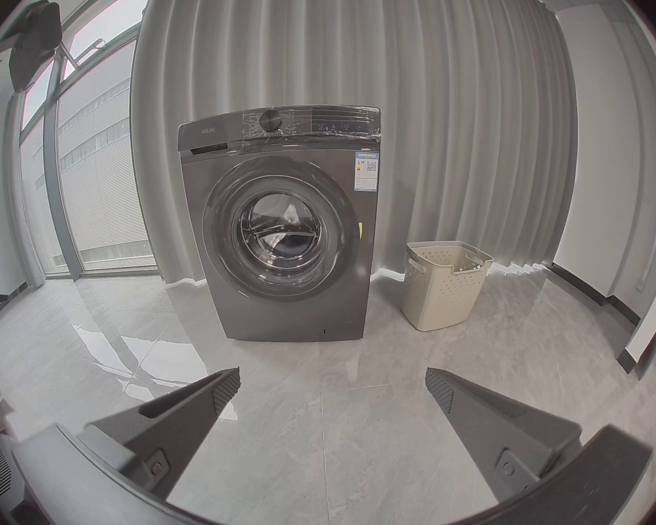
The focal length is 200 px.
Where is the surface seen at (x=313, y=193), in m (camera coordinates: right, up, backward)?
(-0.040, 0.197, -0.552)

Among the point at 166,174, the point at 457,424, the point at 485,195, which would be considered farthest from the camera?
the point at 485,195

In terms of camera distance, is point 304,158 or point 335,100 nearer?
point 304,158

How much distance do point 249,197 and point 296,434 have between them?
0.71m

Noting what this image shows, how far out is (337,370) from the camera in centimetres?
67.8

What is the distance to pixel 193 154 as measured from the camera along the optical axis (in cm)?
47.3

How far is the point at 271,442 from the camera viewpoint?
0.43 meters

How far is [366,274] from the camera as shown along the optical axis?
2.191 ft

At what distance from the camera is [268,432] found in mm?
461

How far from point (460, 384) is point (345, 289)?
2.018 ft

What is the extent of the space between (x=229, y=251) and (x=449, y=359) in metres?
0.92

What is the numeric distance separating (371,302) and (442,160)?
93.9 cm

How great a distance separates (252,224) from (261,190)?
0.384ft

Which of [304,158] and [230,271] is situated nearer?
[304,158]

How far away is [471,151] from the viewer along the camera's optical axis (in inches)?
38.38

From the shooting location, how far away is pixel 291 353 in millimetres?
751

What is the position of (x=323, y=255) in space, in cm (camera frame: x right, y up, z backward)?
(-1.3, 2.2, -63.7)

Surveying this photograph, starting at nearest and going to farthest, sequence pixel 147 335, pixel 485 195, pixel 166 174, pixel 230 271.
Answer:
pixel 230 271
pixel 147 335
pixel 166 174
pixel 485 195

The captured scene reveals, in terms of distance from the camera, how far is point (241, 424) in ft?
1.55

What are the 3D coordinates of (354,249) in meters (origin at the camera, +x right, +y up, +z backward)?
(0.084, 0.040, -0.627)

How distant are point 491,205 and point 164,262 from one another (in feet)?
7.46

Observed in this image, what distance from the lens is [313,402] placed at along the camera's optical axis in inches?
22.13

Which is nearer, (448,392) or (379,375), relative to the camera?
(448,392)
